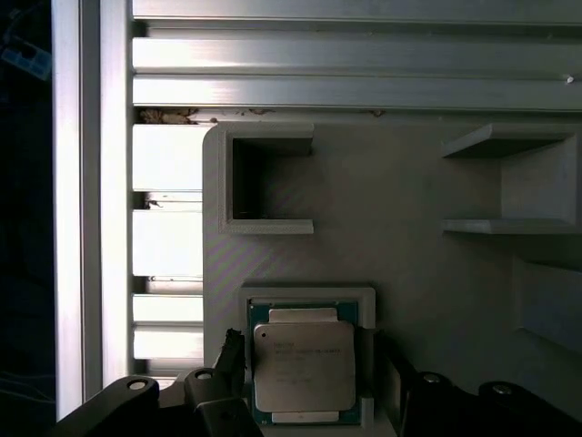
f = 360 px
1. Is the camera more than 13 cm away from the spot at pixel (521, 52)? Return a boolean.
True
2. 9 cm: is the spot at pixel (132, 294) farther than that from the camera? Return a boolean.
True
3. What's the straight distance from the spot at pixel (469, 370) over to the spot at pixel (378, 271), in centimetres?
6.3 cm.
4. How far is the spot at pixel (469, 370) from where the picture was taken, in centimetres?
16.4 cm.
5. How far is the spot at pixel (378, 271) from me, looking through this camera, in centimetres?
16.2 cm.
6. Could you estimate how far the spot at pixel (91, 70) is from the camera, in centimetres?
16.7 cm.
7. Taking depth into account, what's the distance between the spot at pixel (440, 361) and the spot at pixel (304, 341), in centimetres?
6.7 cm.
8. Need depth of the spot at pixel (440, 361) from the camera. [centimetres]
16.4 cm.
